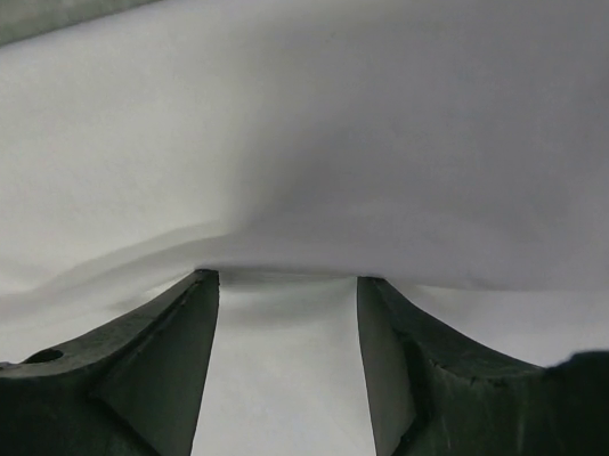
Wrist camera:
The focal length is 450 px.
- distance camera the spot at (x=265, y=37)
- 11.8 centimeters
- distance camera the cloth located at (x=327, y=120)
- 12.9 centimeters
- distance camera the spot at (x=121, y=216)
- 14.8 centimeters
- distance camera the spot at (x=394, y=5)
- 11.1 centimeters
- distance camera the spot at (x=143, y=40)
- 12.1 centimeters
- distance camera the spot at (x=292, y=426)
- 19.5 centimeters
